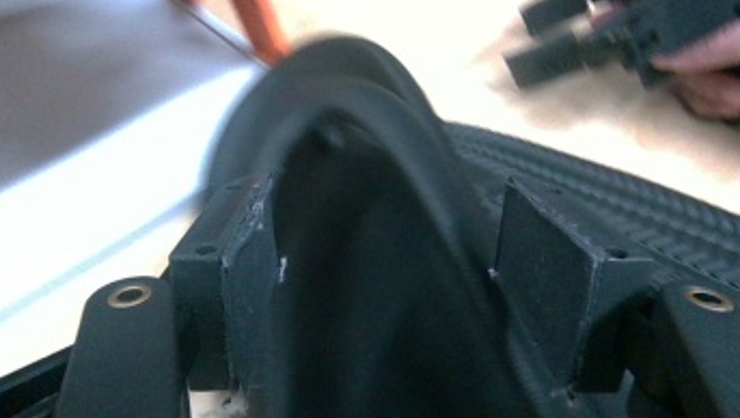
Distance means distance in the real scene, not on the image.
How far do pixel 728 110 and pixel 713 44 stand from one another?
2.24 inches

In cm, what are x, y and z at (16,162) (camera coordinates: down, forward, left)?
(-2.3, 22.3, 17.7)

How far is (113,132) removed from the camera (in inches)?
9.47

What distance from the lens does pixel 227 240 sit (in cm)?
7.8

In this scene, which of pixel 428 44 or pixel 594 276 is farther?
pixel 428 44

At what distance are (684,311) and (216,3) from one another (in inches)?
13.97

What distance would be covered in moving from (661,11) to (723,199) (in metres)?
0.105

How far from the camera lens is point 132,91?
0.260 m

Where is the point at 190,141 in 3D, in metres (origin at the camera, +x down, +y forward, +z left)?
(-0.036, 0.240, 0.094)

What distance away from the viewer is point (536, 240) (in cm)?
9.3

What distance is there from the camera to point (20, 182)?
217 mm

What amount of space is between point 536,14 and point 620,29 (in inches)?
3.90

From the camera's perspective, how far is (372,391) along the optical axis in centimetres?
14.7

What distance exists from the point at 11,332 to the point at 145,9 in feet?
0.752

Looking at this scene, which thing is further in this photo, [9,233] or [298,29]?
[298,29]

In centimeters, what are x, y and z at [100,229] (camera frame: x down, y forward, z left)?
(0.9, 20.5, 12.2)

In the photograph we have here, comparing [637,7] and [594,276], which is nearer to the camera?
[594,276]

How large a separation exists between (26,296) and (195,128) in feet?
0.364

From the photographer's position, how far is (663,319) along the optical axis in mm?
69

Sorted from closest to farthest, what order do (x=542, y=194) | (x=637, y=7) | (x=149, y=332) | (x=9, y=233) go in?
(x=149, y=332), (x=542, y=194), (x=9, y=233), (x=637, y=7)

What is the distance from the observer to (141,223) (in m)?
0.208

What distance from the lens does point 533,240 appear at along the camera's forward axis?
0.094 metres

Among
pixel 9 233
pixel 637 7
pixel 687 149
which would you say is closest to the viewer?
pixel 9 233
